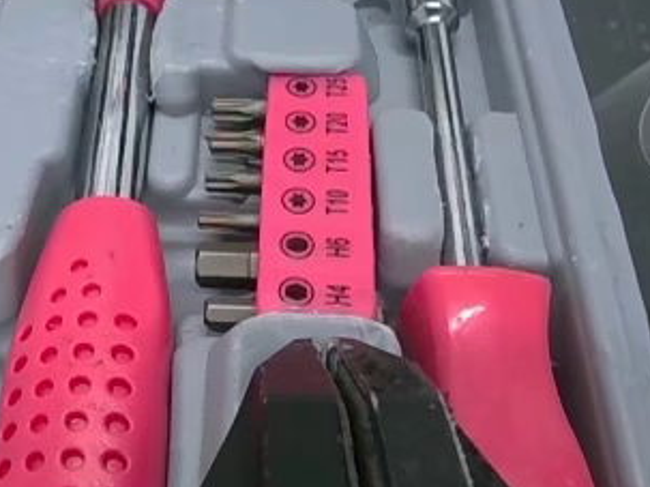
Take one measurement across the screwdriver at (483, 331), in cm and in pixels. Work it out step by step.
Actual size ~ 1.9 cm
Edges: (406, 349), (548, 317)
Size in pixels = sqrt((548 - 406)**2 + (349 - 317)**2) = 146 px
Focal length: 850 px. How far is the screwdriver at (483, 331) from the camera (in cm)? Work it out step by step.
Distance from the camera = focal length * actual size / size in pixels = 850 * 1.9 / 146 = 11.1 cm
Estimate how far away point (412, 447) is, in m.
0.070
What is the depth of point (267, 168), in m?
0.127
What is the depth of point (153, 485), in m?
0.099
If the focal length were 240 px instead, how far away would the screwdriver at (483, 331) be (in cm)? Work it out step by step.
Distance from the camera = focal length * actual size / size in pixels = 240 * 1.9 / 146 = 3.1 cm
